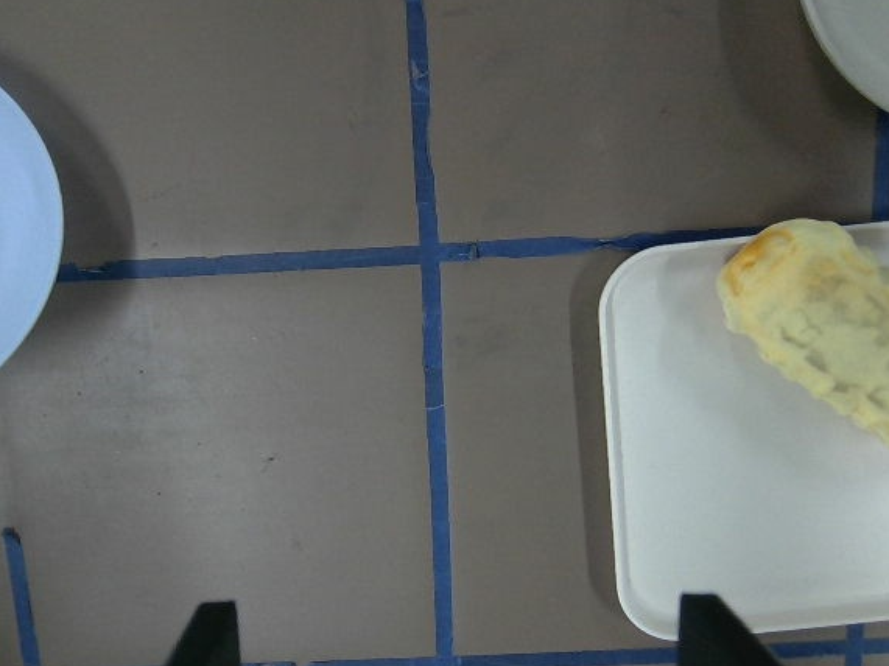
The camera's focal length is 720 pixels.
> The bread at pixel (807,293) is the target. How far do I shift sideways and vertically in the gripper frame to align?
Right by 17.9 cm, then up by 6.9 cm
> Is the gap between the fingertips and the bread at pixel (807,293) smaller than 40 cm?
Yes
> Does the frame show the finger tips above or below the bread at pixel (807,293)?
Below
